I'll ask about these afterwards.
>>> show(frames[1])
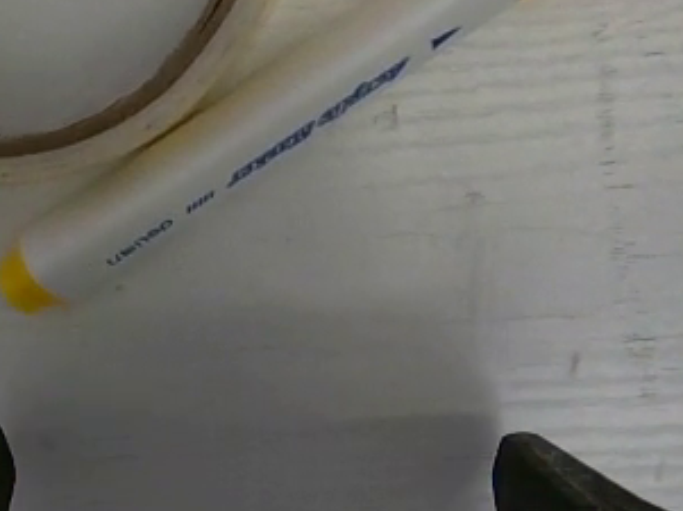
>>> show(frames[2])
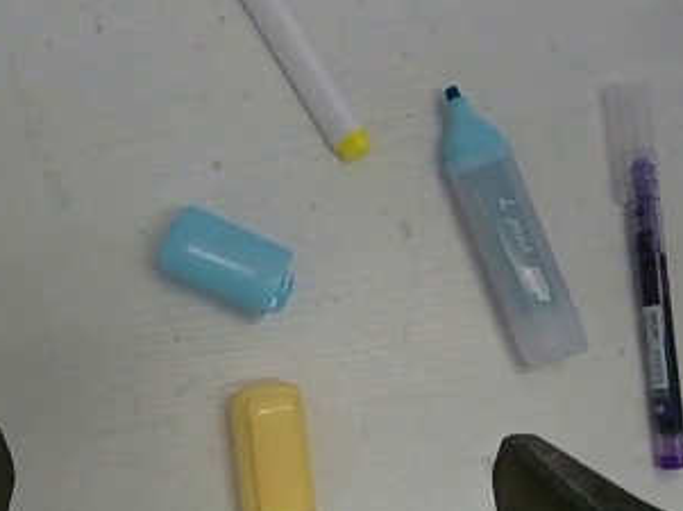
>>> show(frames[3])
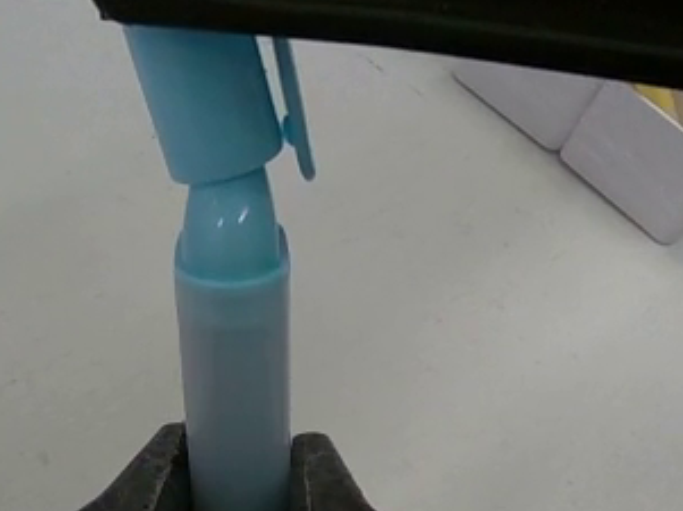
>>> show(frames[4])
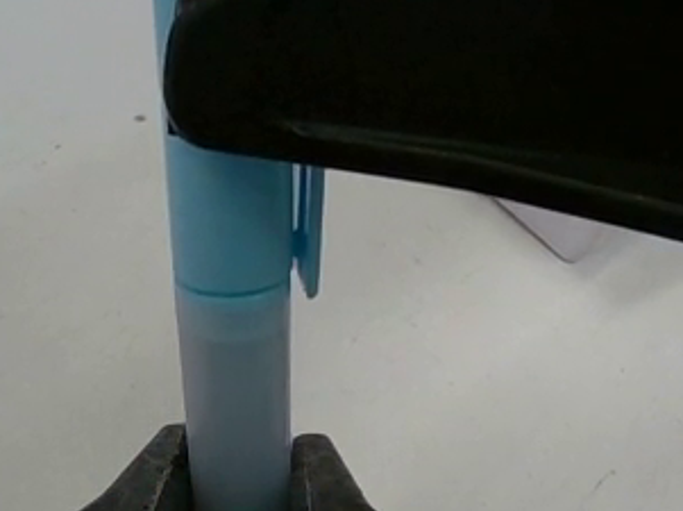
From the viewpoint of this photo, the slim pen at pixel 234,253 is 4.0 inches away.
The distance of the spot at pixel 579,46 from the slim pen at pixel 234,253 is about 1.6 inches.
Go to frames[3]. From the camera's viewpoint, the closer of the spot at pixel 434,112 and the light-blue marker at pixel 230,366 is the light-blue marker at pixel 230,366.
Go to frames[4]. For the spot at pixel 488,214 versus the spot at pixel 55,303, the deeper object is the spot at pixel 488,214.
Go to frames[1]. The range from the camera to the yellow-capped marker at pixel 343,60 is 5.4 inches.
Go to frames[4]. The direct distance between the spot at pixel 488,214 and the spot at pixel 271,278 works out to 18.9 inches.
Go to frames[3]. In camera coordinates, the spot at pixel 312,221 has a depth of 19.8 inches.
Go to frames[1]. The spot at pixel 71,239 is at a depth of 5.4 inches.
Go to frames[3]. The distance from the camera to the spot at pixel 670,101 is 22.1 inches.
